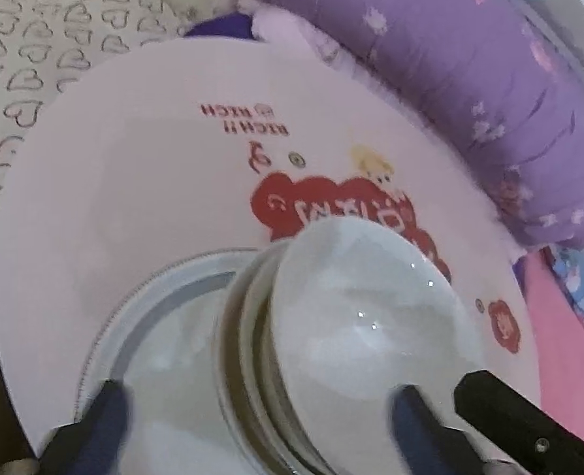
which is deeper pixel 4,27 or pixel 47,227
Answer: pixel 4,27
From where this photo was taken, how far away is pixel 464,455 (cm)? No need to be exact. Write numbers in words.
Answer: seven centimetres
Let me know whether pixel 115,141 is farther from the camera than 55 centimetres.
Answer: no
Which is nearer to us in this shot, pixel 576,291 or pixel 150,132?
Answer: pixel 150,132
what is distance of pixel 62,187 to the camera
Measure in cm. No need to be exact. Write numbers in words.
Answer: twenty-eight centimetres
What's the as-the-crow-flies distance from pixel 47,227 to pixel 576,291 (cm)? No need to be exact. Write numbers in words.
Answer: one hundred thirty-six centimetres
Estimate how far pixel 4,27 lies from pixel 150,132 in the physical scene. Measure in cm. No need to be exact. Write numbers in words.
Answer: ninety-five centimetres
